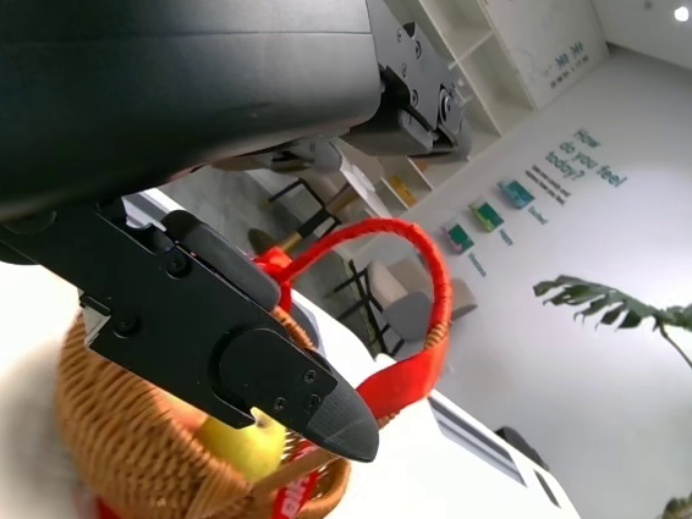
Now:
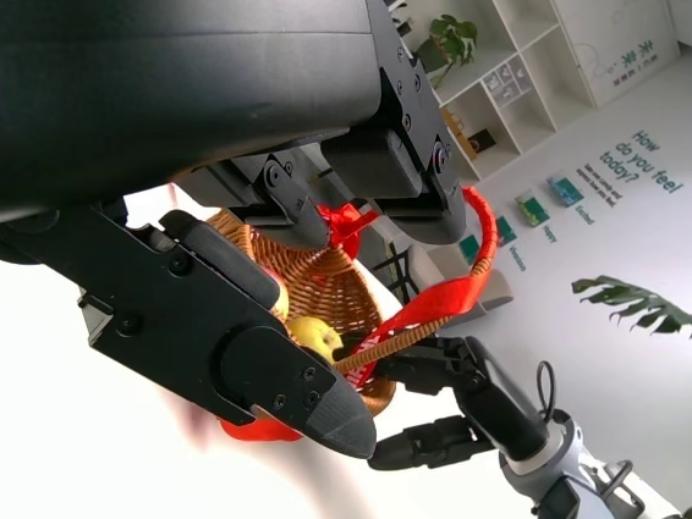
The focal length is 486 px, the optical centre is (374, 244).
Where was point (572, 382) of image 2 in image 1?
[541, 385]
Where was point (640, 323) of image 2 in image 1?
[603, 320]
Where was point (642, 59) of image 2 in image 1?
[574, 60]
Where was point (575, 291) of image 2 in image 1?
[537, 294]
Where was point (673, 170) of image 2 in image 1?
[615, 164]
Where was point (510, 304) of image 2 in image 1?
[474, 312]
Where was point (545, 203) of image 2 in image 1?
[498, 207]
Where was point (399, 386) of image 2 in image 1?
hidden
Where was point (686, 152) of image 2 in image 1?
[626, 146]
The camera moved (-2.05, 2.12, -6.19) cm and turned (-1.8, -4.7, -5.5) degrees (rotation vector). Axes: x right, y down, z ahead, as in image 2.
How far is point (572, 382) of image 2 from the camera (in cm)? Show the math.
Same point in image 1: (541, 385)
Lens distortion: small
Corrected for the turn = (541, 385) rotated by (1.8, 4.7, 5.5) degrees = (571, 390)
Disparity in y = 390 - 382 = 8 px, too small to triangulate
Depth ~ 271.8 cm
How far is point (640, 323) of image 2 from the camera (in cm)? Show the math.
Same point in image 1: (603, 320)
Lens distortion: small
Corrected for the turn = (603, 320) rotated by (1.8, 4.7, 5.5) degrees = (644, 332)
Disparity in y = 332 - 323 = 9 px, too small to triangulate
Depth ~ 168.3 cm
